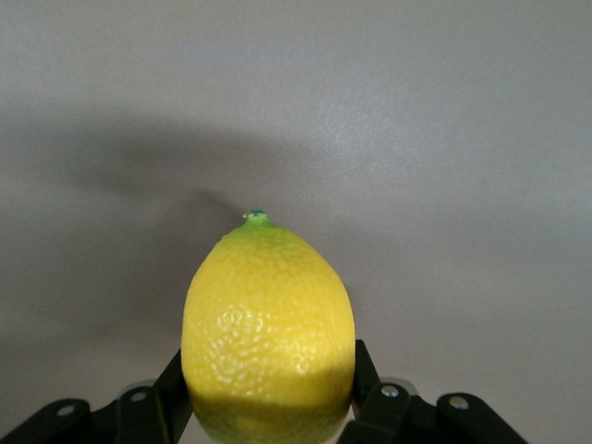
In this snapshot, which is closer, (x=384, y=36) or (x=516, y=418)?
(x=384, y=36)

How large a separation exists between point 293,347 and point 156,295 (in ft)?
0.390

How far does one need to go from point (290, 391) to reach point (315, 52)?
0.519 feet

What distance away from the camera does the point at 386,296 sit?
0.214m

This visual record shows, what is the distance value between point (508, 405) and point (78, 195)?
29.5 centimetres

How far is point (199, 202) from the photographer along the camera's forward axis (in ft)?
0.638

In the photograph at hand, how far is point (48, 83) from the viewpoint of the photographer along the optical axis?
177 mm

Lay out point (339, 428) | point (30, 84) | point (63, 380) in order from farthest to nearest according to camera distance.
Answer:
point (63, 380) > point (30, 84) > point (339, 428)

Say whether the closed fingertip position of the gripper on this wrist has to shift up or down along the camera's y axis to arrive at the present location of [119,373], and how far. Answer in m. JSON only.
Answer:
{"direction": "down", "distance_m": 0.029}

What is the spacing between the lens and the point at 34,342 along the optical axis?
20.4cm

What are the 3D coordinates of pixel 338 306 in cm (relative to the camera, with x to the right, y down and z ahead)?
(1.5, 3.1, 13.2)

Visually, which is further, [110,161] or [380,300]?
[380,300]

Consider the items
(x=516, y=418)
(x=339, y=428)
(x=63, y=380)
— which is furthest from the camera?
(x=516, y=418)

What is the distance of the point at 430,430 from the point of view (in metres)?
0.101

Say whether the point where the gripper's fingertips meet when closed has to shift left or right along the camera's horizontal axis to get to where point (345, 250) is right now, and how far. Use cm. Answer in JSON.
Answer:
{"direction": "right", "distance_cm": 3.8}

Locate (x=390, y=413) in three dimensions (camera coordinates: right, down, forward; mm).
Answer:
(26, 54, 101)

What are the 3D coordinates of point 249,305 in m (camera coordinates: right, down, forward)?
(-0.016, 0.027, 0.118)

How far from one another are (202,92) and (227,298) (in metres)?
0.114

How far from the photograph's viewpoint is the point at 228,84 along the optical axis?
0.602ft

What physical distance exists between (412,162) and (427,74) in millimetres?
47

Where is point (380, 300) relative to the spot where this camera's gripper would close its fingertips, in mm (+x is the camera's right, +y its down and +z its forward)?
(60, -14, 50)

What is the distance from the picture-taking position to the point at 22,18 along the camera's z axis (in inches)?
6.72

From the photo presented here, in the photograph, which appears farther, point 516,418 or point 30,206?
point 516,418

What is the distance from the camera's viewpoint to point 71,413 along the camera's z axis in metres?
0.102

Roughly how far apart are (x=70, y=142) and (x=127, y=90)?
40mm

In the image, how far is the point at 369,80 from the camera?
188mm

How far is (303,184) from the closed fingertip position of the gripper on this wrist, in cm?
8.9
